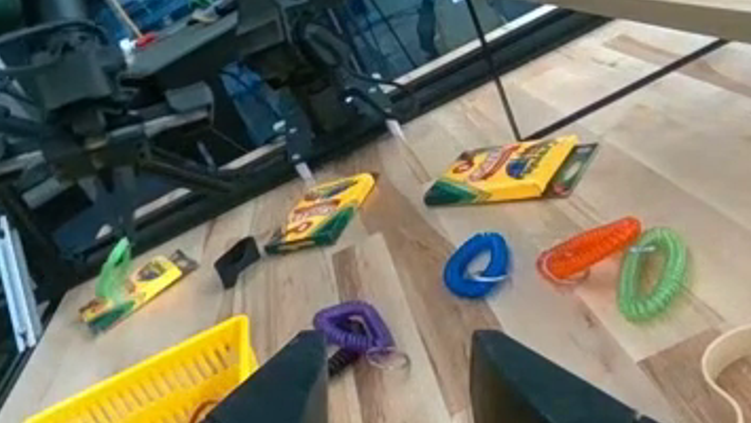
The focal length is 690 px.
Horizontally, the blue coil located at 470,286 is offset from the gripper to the right.
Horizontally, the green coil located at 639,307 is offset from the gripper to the right.
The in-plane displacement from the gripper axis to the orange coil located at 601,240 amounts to 0.127 m right and 0.077 m down.
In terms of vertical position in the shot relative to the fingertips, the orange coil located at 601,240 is further up.
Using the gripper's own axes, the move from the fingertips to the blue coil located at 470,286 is 0.058 m right, 0.113 m down and 0.275 m forward.
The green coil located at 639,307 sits 0.328 m from the camera.
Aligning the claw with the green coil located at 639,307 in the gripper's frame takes 0.127 m right and 0.090 m down.
